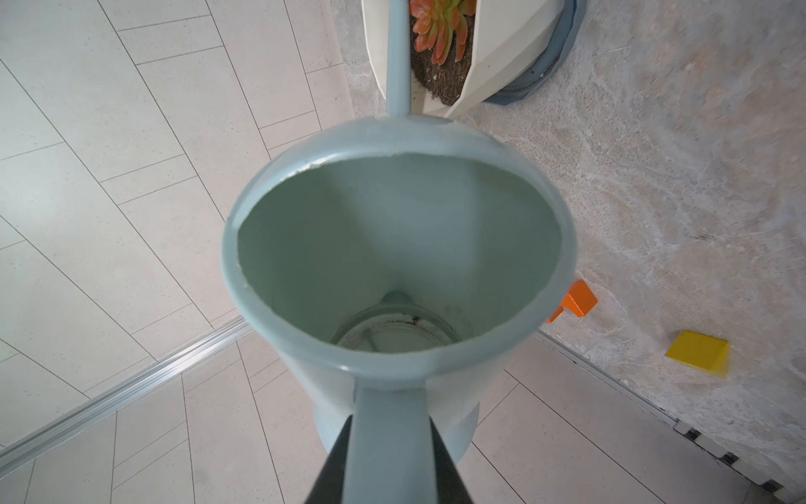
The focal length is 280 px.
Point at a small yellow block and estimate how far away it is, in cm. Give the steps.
Position in the image: (701, 350)
Opposite edges: (695, 367), (707, 335)
Size in the image = sqrt((707 - 695)^2 + (367 - 335)^2) = 34 px
Real size ≈ 3.1 cm
Depth = focal length * real size / size in the image = 280 * 3.1 / 34 = 25.5 cm
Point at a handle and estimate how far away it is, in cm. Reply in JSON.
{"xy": [390, 473], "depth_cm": 4.8}
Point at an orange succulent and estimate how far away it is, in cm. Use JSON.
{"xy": [440, 16], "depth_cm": 21.8}
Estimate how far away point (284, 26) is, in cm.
51.4
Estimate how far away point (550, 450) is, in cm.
37.2
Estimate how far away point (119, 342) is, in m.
0.569
